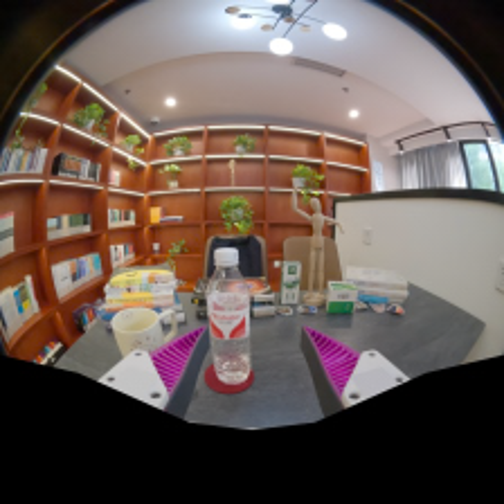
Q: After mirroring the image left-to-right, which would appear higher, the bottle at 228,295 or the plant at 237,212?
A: The plant
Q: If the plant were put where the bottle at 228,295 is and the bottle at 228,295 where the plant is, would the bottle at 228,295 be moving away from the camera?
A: Yes
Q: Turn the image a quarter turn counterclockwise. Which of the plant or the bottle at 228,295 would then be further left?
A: The plant
